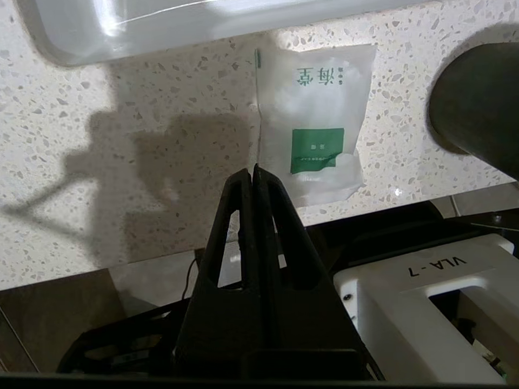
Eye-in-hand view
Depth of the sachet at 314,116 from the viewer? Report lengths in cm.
19.2 cm

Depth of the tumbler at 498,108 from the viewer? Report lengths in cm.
16.4 cm

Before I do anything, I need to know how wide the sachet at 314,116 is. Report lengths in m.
0.057 m

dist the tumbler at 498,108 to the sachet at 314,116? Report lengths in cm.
8.5 cm

